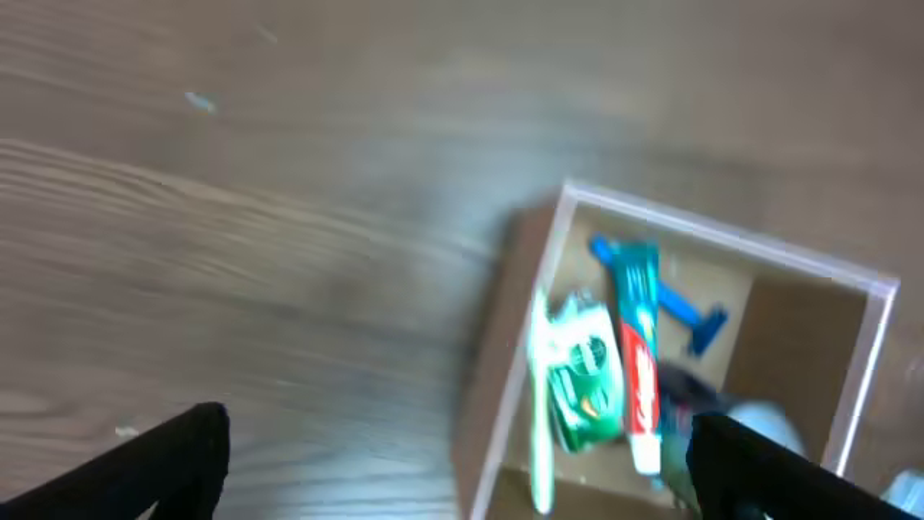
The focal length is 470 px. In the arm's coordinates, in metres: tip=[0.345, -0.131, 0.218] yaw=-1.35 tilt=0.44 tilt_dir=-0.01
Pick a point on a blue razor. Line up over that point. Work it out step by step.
Blue razor: pixel (692, 314)
Going straight down, the gripper lands at: (426, 300)
Error right in the picture ≈ 0.189 m
Error up in the picture ≈ -0.011 m
Picture right, in the arm's axes = (cos(yaw), sin(yaw)) = (cos(-1.35), sin(-1.35)) = (0.219, -0.976)
Picture up, in the arm's axes = (-sin(yaw), cos(yaw)) = (0.976, 0.219)
Move = error right * picture right + error up * picture up = 0.189 * (0.219, -0.976) + (-0.011) * (0.976, 0.219) = (0.031, -0.187) m
New position = tip + move = (0.345, -0.131) + (0.031, -0.187) = (0.376, -0.318) m
Distance to move = sqrt(0.031^2 + (-0.187)^2) = 0.190 m
Lined up before moving (within 0.02 m)? 0.190 >= 0.02, so no
